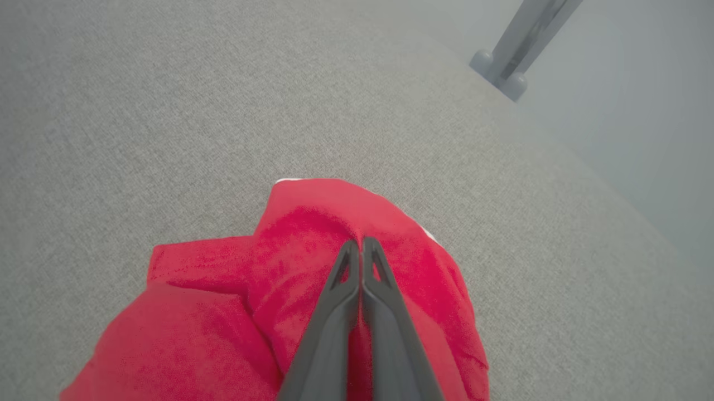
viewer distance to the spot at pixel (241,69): 0.21 m
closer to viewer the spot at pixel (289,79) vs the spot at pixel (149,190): the spot at pixel (149,190)
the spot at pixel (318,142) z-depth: 0.20 m
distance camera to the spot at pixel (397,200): 0.19 m
